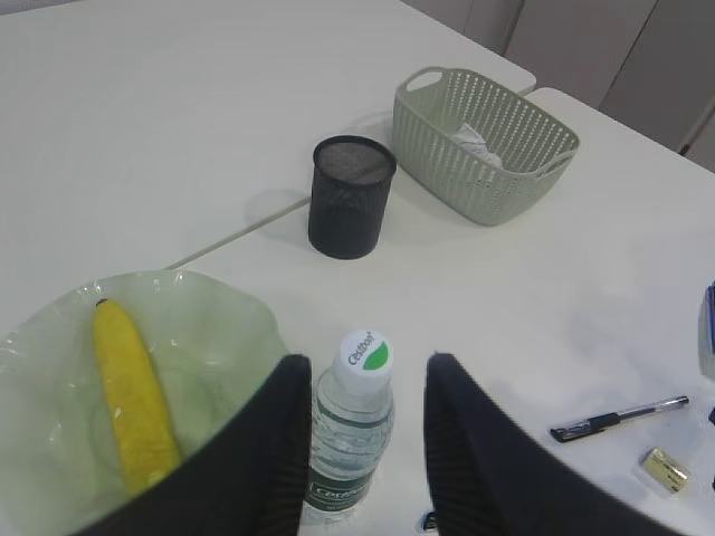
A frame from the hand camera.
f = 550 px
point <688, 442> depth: 493 millimetres
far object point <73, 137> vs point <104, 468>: point <73, 137>
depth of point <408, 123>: 660 millimetres
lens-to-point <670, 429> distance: 500 millimetres
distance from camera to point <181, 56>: 832 millimetres
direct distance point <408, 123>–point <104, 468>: 472 millimetres
